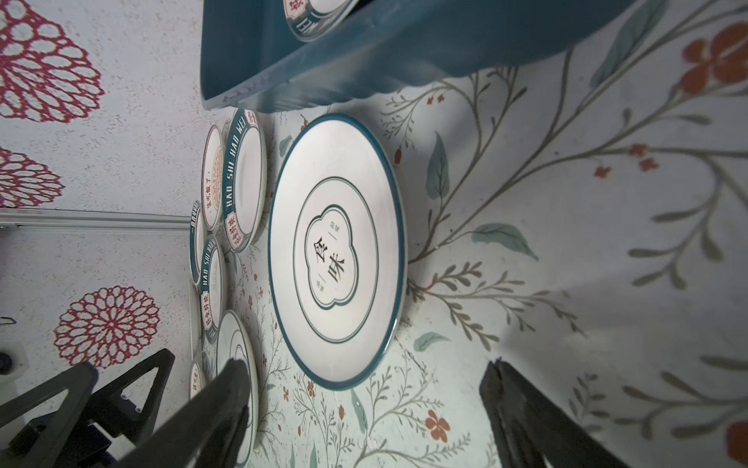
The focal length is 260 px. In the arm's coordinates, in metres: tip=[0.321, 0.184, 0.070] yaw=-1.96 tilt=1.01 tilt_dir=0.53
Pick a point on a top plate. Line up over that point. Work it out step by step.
Top plate: at (336, 236)
Going straight down, the gripper lands at: (453, 342)
Error right in the image ≈ -0.097 m
Error up in the image ≈ 0.052 m
Image right, in the arm's axes = (cos(yaw), sin(yaw)) = (cos(-1.96), sin(-1.96)) = (-0.379, -0.925)
Image up, in the arm's axes = (-sin(yaw), cos(yaw)) = (0.925, -0.379)
Move = error right × image right + error up × image up = -0.097 × (-0.379, -0.925) + 0.052 × (0.925, -0.379) = (0.085, 0.070) m
Target = tip + move = (0.321, 0.184) + (0.085, 0.070) = (0.406, 0.254) m
Distance to move = √(0.085² + 0.070²) = 0.110 m
Lined up already (within 0.02 m)? 0.110 ≥ 0.02, so no
